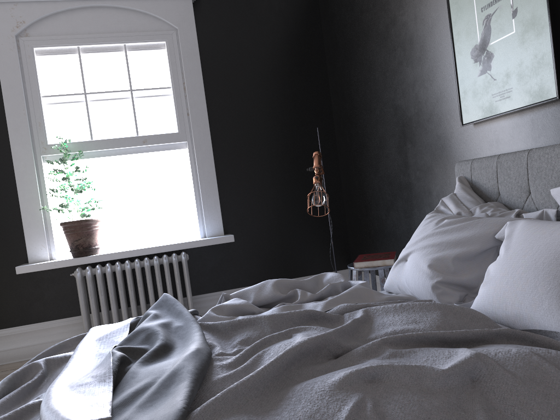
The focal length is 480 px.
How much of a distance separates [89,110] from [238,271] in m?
2.17

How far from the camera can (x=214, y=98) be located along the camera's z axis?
505cm

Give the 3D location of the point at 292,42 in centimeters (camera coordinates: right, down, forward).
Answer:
(13, -192, 525)

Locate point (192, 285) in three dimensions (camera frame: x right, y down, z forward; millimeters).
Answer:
(-908, 678, 5019)

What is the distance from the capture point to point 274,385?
1.44 m

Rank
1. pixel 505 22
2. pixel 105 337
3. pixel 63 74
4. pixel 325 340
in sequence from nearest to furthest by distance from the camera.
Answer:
1. pixel 325 340
2. pixel 105 337
3. pixel 505 22
4. pixel 63 74

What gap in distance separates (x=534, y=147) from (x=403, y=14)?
166 cm

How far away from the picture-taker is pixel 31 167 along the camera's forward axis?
451 centimetres

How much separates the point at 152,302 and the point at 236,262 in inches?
38.9

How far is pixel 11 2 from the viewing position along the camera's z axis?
14.6 ft

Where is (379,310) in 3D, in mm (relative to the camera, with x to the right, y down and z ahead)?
(390, 356, 1904)

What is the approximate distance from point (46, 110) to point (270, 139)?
220 centimetres

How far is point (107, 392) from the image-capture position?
1.43 meters

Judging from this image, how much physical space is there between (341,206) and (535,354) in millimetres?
4077

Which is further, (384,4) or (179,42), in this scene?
(179,42)

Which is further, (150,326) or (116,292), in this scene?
(116,292)

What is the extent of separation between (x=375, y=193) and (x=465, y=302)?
2.42 meters

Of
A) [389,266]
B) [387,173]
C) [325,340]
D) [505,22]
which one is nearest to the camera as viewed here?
[325,340]

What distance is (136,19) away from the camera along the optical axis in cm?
477

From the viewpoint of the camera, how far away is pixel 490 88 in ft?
9.25

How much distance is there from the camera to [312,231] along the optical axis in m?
5.33

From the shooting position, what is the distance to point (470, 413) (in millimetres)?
1218
